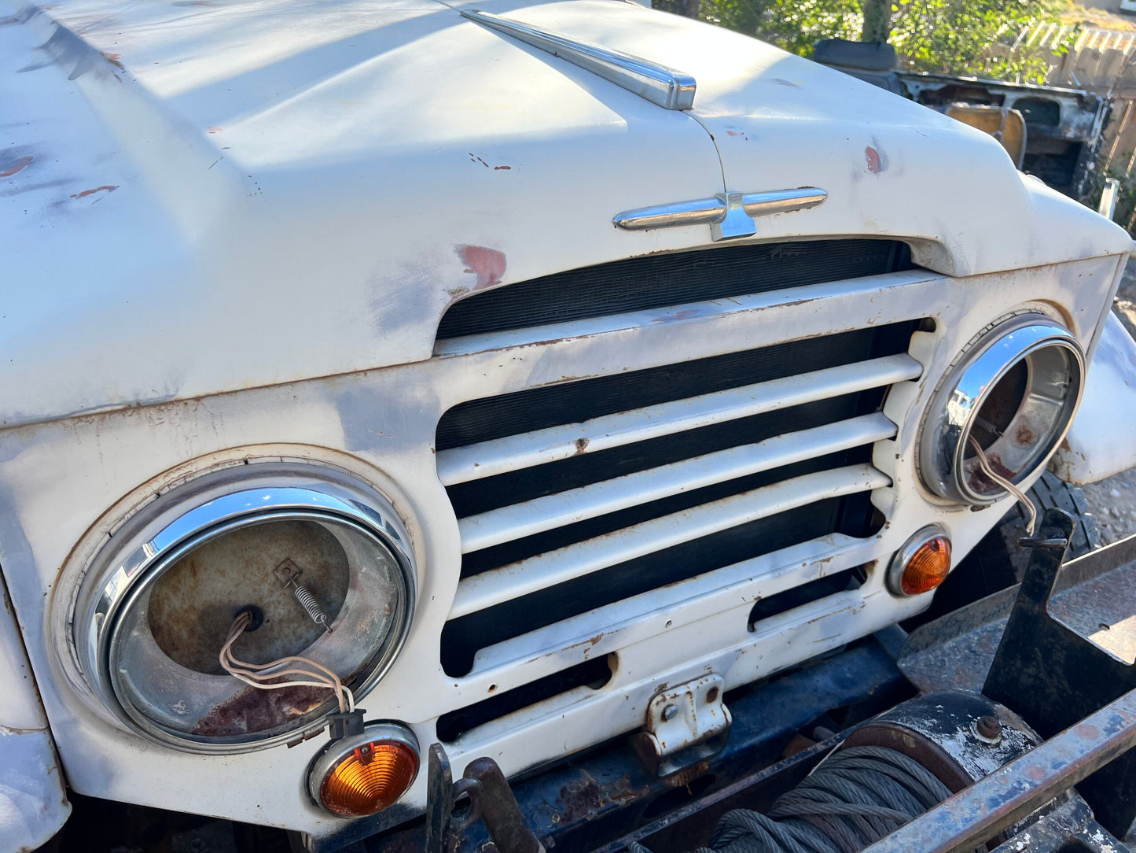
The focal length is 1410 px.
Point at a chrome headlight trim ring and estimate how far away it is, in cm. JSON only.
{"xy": [214, 523], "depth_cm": 78.8}
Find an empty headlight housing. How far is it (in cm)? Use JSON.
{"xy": [237, 570], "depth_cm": 85.0}
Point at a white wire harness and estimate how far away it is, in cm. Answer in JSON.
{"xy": [281, 669], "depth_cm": 86.6}
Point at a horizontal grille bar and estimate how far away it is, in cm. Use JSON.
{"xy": [666, 418], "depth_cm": 96.5}
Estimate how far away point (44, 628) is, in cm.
80.4
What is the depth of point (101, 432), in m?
0.775
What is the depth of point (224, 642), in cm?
85.6
